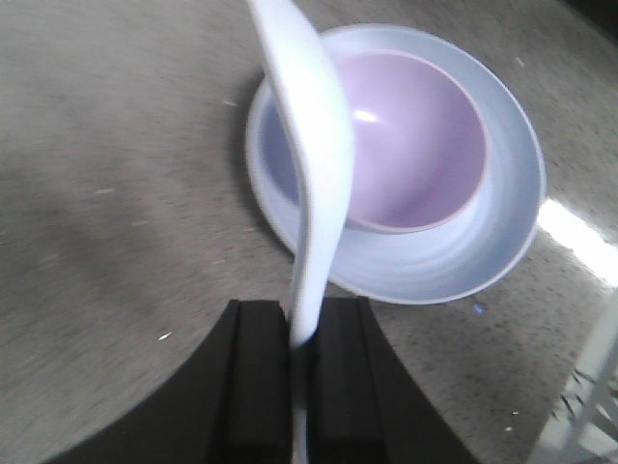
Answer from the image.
Q1. At what distance from the camera does the spot at pixel (x=411, y=120) appear in metres?
A1. Roughly 0.362 meters from the viewpoint.

Q2. Check: the spot at pixel (x=21, y=160) nearer than 0.1 meters to camera? Yes or no?
A2. No

Q3. What's the z-distance of the spot at pixel (x=334, y=406) from the camera in metres?
A3. 0.079 meters, roughly.

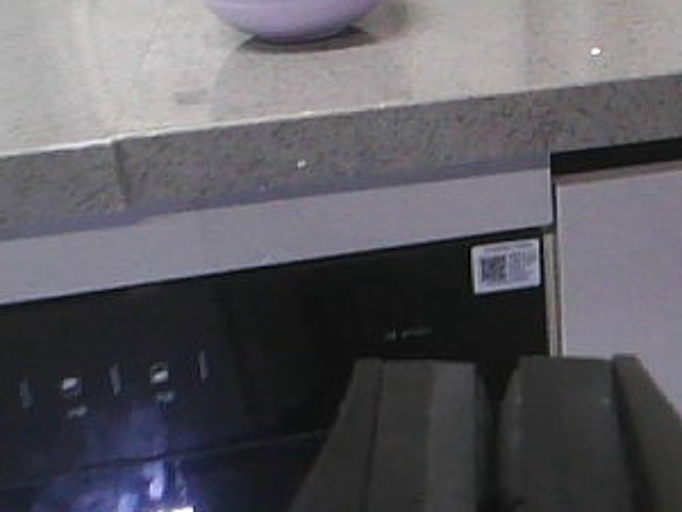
Q4. At what distance from the camera does the spot at pixel (x=298, y=453) appear in metres?
A4. Roughly 0.692 meters from the viewpoint.

Q5. Check: the spot at pixel (x=55, y=149) nearer than 0.3 meters to camera? Yes or no?
A5. No

Q6. What's the z-distance of the spot at pixel (x=498, y=73) from the camera in metres?
A6. 0.617 meters, roughly.

